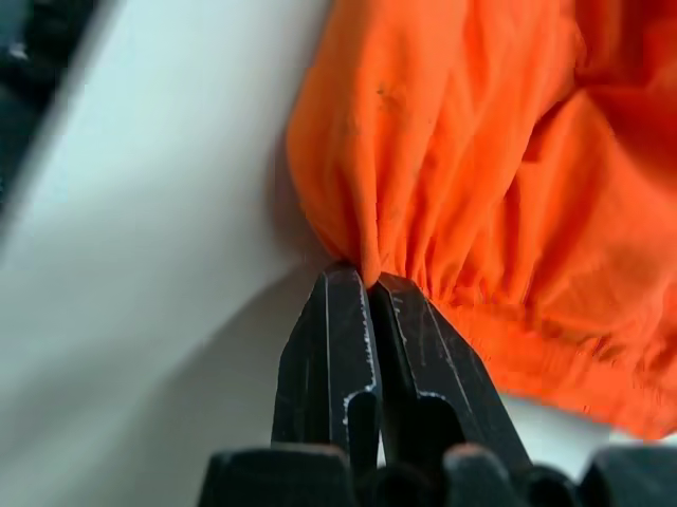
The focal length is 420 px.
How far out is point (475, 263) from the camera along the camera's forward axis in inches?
4.36

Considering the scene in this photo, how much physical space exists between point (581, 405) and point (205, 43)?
0.155 meters

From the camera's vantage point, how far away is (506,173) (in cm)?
10.7

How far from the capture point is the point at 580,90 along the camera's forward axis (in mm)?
123

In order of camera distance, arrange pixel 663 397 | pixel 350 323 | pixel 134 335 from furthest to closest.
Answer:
pixel 663 397
pixel 134 335
pixel 350 323

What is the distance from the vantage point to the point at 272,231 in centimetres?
10.3

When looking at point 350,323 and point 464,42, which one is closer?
point 350,323

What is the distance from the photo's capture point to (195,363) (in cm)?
9.8

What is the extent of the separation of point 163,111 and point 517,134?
87mm

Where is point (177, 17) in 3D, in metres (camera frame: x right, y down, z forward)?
(-0.033, -0.051, 0.089)

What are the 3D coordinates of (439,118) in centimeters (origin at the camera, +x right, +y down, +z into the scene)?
(2.4, -3.0, 9.3)

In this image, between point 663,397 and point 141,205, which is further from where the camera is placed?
point 663,397

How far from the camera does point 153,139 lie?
0.294 feet

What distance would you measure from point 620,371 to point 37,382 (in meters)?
0.173

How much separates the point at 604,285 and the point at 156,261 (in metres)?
0.127

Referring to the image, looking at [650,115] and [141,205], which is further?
[650,115]

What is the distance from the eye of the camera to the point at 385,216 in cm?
8.7

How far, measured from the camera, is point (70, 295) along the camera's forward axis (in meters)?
0.087

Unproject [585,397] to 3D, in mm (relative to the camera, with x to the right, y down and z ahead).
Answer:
(84, 49, 137)

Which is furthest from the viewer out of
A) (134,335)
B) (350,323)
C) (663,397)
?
(663,397)

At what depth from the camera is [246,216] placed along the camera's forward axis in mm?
100

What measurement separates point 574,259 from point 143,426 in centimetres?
12.4

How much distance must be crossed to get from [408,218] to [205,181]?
0.156 ft
